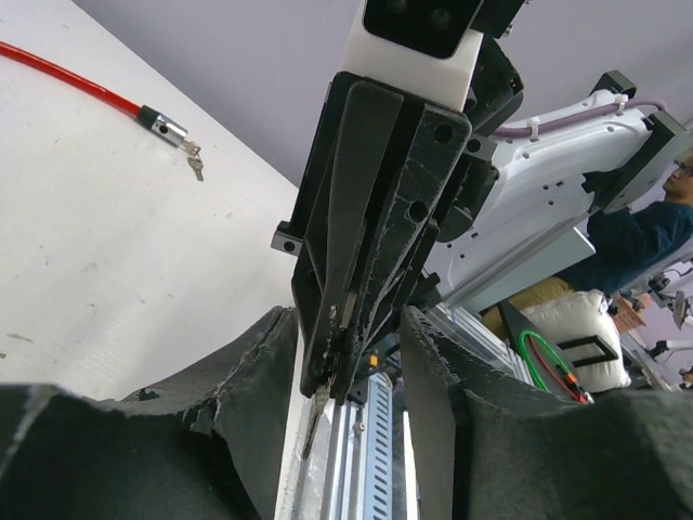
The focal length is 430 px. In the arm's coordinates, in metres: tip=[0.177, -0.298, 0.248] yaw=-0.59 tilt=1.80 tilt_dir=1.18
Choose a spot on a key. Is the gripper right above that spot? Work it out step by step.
Key: pixel (321, 395)
Spot straight below the gripper: (329, 332)
Gap right in the picture ≈ 0.010 m
Gap up in the picture ≈ -0.014 m
Picture right, in the arm's axes = (cos(yaw), sin(yaw)) = (cos(-0.59), sin(-0.59)) = (0.831, -0.556)
Picture up, in the arm's axes = (-sin(yaw), cos(yaw)) = (0.556, 0.831)
Move = gap right * picture right + gap up * picture up = 0.010 * (0.831, -0.556) + (-0.014) * (0.556, 0.831) = (0.001, -0.017) m
Target = tip + move = (0.177, -0.298) + (0.001, -0.017) = (0.178, -0.315) m
Distance to move = sqrt(0.001^2 + (-0.017)^2) = 0.017 m
Lined up (within 0.02 m)? 0.017 < 0.02, so yes
